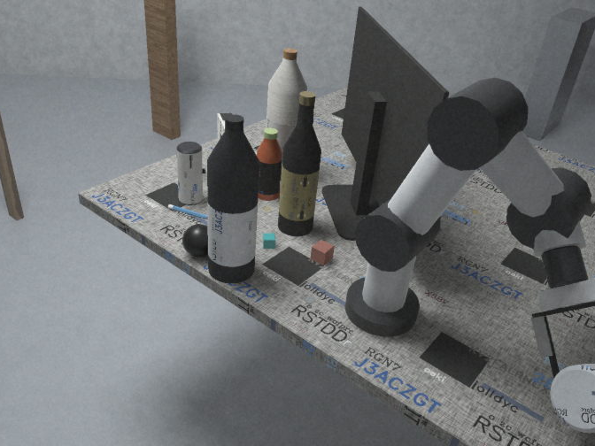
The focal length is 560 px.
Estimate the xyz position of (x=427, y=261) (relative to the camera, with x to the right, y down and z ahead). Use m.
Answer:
(0.268, 0.080, 1.153)

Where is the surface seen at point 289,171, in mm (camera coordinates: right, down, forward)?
(-15, -102, 1109)

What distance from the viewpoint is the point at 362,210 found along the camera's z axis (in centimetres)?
125.3

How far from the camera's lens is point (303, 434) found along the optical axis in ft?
5.327

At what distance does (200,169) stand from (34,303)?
1.104 metres

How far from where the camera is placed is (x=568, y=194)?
2.740ft

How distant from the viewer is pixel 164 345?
73.37 inches

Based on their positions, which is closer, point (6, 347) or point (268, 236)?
point (268, 236)

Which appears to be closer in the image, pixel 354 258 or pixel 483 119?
pixel 483 119

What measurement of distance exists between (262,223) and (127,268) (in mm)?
1123

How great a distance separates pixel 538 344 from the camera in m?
0.861

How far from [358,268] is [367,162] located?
9.09 inches

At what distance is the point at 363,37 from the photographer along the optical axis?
4.109ft

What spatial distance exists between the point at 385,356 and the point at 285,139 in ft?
1.915

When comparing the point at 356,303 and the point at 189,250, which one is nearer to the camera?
the point at 356,303

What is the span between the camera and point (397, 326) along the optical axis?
3.111 ft

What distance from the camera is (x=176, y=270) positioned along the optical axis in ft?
7.166
